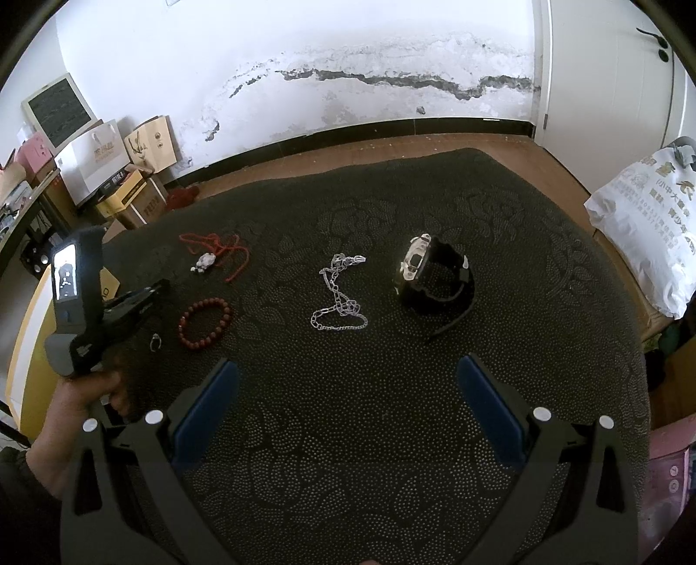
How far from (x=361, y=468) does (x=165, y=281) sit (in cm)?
30.9

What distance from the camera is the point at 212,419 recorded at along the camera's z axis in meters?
0.080

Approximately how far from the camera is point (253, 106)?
3.869 ft

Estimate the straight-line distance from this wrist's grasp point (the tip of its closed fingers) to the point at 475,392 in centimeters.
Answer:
6.3

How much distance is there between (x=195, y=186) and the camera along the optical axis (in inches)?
56.80

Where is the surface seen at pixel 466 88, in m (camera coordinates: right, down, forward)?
(0.660, -1.113, 1.089)

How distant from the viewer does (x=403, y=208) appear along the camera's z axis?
30.1cm

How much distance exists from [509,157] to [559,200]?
0.387 meters

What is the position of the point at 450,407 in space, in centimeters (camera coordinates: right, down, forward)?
(7.3, 8.8, 16.9)

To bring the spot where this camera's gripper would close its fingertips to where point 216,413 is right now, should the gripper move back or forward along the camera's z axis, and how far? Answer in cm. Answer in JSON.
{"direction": "back", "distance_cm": 4.5}

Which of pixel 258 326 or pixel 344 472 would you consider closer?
pixel 344 472

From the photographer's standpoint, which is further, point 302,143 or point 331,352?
point 302,143

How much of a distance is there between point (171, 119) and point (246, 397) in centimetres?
176.4

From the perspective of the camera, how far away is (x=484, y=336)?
0.639 ft

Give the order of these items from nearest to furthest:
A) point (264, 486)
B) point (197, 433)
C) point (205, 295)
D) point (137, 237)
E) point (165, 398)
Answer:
point (197, 433)
point (264, 486)
point (165, 398)
point (205, 295)
point (137, 237)

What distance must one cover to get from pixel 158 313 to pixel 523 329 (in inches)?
15.72

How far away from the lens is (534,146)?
1186mm

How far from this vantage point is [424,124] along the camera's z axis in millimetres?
1298

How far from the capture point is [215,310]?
261mm

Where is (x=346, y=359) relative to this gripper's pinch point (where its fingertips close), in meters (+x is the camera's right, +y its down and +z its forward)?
(-0.003, 0.022, 0.077)

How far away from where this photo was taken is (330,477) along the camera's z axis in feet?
0.500

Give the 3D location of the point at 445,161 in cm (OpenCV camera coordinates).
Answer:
(14.6, -18.7, 35.5)

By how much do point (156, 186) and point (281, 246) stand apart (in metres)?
1.548

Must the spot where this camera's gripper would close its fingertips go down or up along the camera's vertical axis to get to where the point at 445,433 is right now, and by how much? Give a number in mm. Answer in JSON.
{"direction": "down", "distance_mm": 68}

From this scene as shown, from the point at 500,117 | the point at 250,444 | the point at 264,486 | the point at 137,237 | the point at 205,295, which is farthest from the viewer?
the point at 500,117

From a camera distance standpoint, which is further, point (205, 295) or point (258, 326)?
point (205, 295)

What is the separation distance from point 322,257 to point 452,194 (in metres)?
0.182
